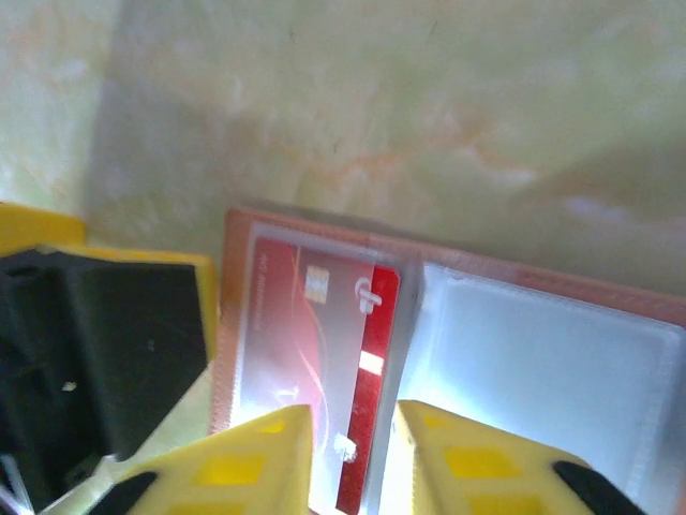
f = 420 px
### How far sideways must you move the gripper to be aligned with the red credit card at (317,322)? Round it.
left: 1 cm

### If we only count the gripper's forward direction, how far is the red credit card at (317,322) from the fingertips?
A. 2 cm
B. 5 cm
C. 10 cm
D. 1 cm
B.

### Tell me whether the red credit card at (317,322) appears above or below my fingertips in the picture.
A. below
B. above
B.

